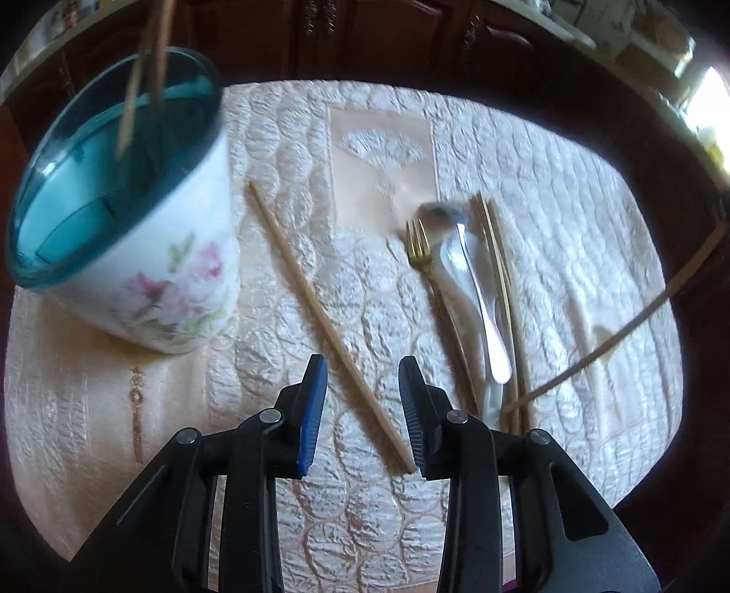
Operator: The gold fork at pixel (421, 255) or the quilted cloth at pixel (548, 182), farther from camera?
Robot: Comparing the gold fork at pixel (421, 255) with the quilted cloth at pixel (548, 182), the object at greater depth is the quilted cloth.
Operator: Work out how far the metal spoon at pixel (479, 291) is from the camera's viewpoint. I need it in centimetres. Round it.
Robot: From the viewpoint of this photo, the metal spoon at pixel (479, 291) is 19 centimetres away.
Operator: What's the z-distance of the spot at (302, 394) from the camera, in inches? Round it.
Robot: The z-distance from the camera to the spot at (302, 394) is 4 inches.
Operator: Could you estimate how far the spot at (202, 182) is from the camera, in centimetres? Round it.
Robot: In this image, the depth of the spot at (202, 182) is roughly 8 centimetres.
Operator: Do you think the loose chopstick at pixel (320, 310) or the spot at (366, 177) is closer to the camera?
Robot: Of the spot at (366, 177) and the loose chopstick at pixel (320, 310), the one nearer the lens is the loose chopstick at pixel (320, 310).
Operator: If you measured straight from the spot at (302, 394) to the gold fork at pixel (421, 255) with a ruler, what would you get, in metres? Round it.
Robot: The vector from the spot at (302, 394) to the gold fork at pixel (421, 255) has a length of 0.14 metres.
